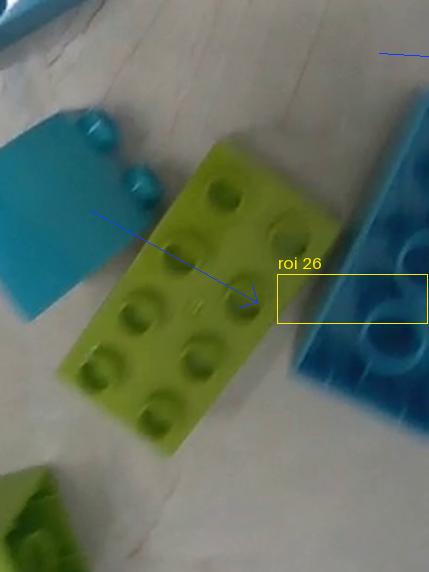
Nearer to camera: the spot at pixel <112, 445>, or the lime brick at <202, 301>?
the lime brick at <202, 301>
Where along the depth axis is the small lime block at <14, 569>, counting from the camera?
~0.172 metres
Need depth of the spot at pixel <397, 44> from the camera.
~0.157 metres
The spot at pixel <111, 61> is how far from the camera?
~0.166 metres
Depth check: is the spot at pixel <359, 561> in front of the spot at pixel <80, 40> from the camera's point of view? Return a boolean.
false
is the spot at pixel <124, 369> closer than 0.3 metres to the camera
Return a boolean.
true
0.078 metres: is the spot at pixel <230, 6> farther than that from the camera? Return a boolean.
true
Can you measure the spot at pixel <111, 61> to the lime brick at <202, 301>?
~0.059 metres
